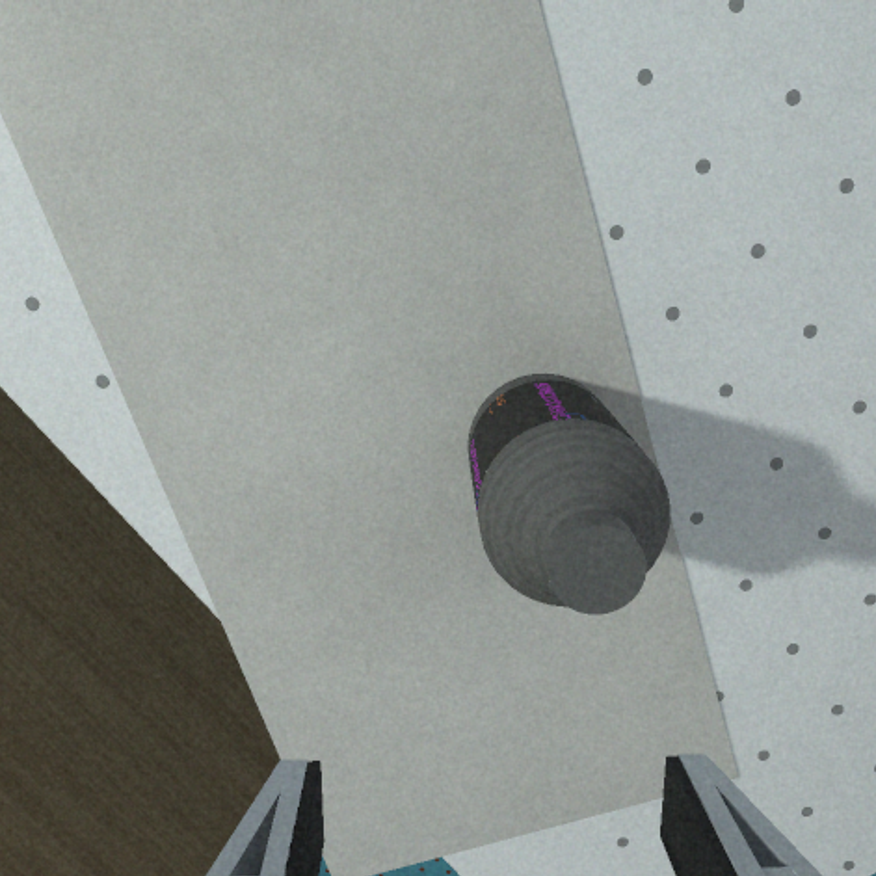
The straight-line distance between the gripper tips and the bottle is 0.17 meters.
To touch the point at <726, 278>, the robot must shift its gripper 0.13 meters right, 0.05 meters up and 0.28 meters forward.
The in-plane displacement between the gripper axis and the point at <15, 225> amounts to 0.18 meters left and 0.08 meters up.
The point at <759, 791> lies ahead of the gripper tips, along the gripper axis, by 0.28 meters.
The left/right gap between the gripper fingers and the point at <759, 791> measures 0.17 meters right.
